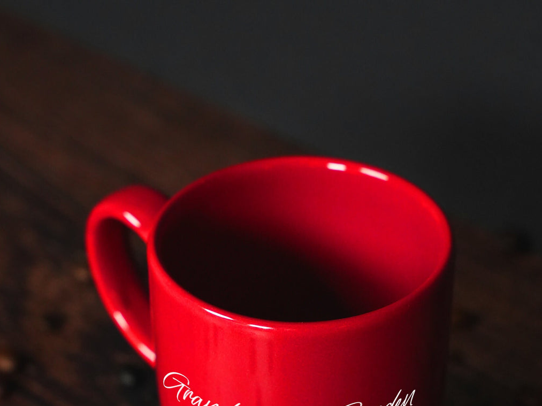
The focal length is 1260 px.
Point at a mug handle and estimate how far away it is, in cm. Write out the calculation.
Location: (121, 263)
Edges: (118, 190), (152, 367)
Apparent size = √((152 − 118)² + (367 − 190)²) = 180 px
Real size ≈ 5.4 cm
Distance from the camera = focal length × real size / apparent size = 1260 × 5.4 / 180 = 37.8 cm
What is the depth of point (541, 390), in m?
0.45
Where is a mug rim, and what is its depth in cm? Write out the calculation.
Location: (303, 324)
Edges: (147, 254), (451, 236)
Apparent size = √((451 − 147)² + (254 − 236)²) = 305 px
Real size ≈ 8.1 cm
Distance from the camera = focal length × real size / apparent size = 1260 × 8.1 / 305 = 33.5 cm
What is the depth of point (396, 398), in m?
0.34
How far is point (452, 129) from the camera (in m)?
0.53
